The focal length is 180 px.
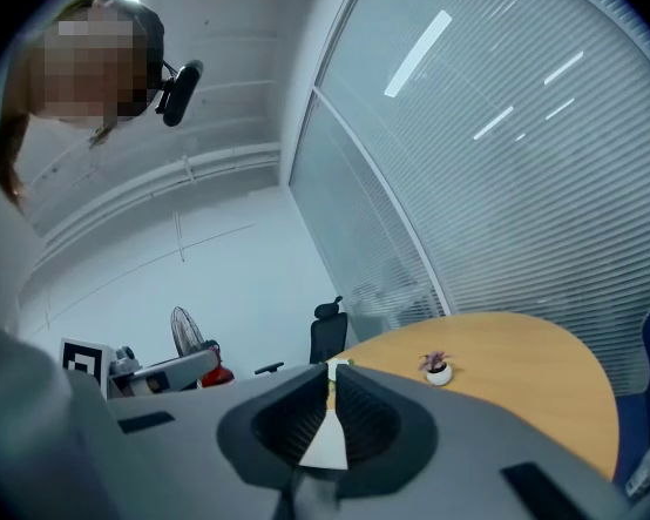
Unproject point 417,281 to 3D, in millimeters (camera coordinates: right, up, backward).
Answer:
(476, -104, -838)

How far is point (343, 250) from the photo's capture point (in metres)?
1.397

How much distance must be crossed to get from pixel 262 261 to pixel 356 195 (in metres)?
1.204

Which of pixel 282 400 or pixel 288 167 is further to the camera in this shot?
pixel 288 167

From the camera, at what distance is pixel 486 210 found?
0.466m

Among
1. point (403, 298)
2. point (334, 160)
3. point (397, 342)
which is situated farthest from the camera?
point (334, 160)

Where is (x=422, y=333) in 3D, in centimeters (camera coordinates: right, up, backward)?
(41.8, -31.2, -64.9)

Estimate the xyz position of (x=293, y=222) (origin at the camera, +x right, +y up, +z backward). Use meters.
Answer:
(-0.362, 0.438, -2.040)

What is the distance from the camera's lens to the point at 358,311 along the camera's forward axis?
1.476 m

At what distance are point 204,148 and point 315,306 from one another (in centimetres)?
243.2

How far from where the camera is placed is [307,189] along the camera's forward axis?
5.254 feet

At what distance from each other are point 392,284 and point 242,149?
1931 millimetres

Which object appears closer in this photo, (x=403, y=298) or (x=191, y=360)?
(x=191, y=360)

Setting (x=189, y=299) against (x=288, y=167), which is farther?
(x=288, y=167)

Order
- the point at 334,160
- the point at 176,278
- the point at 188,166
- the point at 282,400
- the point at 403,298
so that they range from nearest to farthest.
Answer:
1. the point at 282,400
2. the point at 403,298
3. the point at 334,160
4. the point at 188,166
5. the point at 176,278

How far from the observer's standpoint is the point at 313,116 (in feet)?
3.779

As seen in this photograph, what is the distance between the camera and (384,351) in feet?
2.200

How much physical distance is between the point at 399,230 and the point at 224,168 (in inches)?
73.62

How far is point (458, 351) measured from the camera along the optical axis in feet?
1.327

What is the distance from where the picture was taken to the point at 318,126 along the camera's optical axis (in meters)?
1.145

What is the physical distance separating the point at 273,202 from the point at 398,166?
1679 mm

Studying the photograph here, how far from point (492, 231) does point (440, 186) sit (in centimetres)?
26.2

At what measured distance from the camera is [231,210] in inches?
76.40
